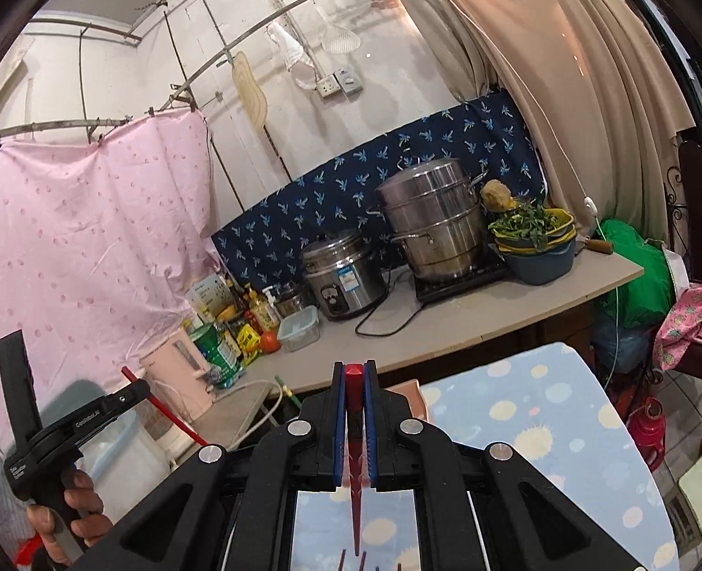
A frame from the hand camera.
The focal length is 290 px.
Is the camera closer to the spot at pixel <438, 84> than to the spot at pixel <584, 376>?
No.
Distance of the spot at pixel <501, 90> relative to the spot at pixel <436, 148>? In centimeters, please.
About 38.1 cm.
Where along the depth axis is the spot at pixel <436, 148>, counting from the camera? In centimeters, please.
About 96.5 cm.
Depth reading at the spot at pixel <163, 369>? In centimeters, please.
About 65.3 cm.
